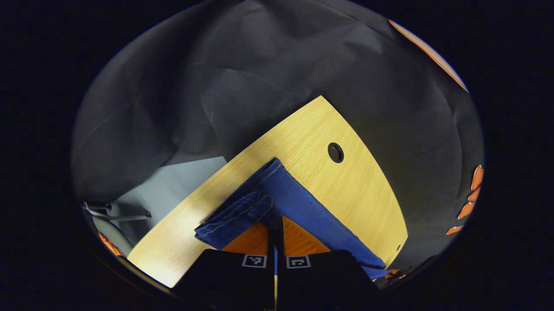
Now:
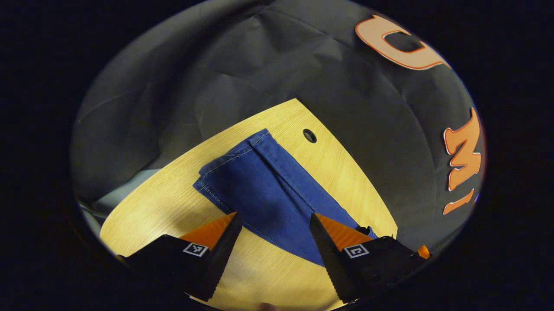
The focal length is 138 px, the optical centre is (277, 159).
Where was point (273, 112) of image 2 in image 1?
[291, 124]
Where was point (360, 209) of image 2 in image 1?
[374, 230]
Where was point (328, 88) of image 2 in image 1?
[363, 87]
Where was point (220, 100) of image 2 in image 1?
[230, 98]
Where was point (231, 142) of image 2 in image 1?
[230, 184]
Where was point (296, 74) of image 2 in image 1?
[320, 66]
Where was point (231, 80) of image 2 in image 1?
[239, 74]
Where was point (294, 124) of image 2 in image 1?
[317, 139]
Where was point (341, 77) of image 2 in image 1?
[382, 76]
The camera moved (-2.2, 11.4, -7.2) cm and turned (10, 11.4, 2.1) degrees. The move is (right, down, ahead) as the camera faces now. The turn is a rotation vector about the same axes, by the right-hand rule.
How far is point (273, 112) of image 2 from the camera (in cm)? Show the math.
Same point in image 1: (291, 124)
Lens distortion: too large to triangulate
Depth ~ 35.4 cm
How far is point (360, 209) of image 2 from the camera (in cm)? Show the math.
Same point in image 1: (374, 230)
Lens distortion: too large to triangulate
Depth ~ 39.7 cm
